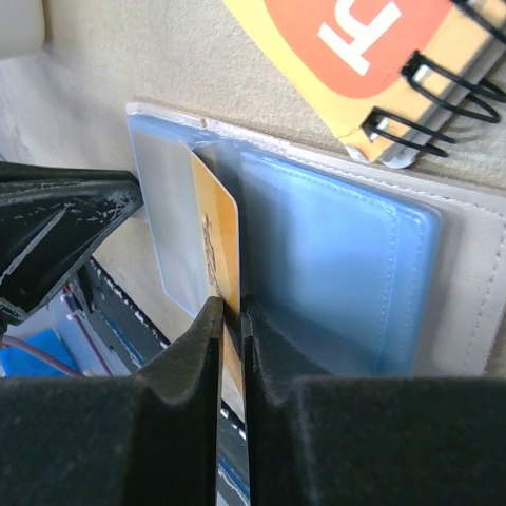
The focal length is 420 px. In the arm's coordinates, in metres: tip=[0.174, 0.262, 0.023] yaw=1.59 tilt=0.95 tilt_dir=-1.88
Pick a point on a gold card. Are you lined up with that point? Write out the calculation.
Gold card: pixel (216, 237)
Where the gripper would land, going straight down: (261, 287)
Error right in the picture ≈ -0.007 m
Error up in the picture ≈ 0.025 m
Picture right, in the arm's axes = (cos(yaw), sin(yaw)) = (cos(1.59), sin(1.59)) = (-0.019, 1.000)
Picture up, in the arm's axes = (-sin(yaw), cos(yaw)) = (-1.000, -0.019)
Move = error right × picture right + error up × picture up = -0.007 × (-0.019, 1.000) + 0.025 × (-1.000, -0.019) = (-0.025, -0.007) m
New position = tip + move = (0.174, 0.262) + (-0.025, -0.007) = (0.149, 0.255) m
Length of the move = √((-0.025)² + (-0.007)²) = 0.026 m
Lined up (within 0.02 m)? 0.026 ≥ 0.02, so no
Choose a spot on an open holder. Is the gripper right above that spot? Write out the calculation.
Open holder: pixel (345, 265)
Where the gripper would land, going straight down: (261, 287)
Error right in the picture ≈ 0.038 m
Error up in the picture ≈ 0.035 m
Picture right, in the arm's axes = (cos(yaw), sin(yaw)) = (cos(1.59), sin(1.59)) = (-0.019, 1.000)
Picture up, in the arm's axes = (-sin(yaw), cos(yaw)) = (-1.000, -0.019)
Move = error right × picture right + error up × picture up = 0.038 × (-0.019, 1.000) + 0.035 × (-1.000, -0.019) = (-0.036, 0.037) m
New position = tip + move = (0.174, 0.262) + (-0.036, 0.037) = (0.138, 0.299) m
Length of the move = √((-0.036)² + 0.037²) = 0.052 m
Lined up (within 0.02 m)? 0.052 ≥ 0.02, so no
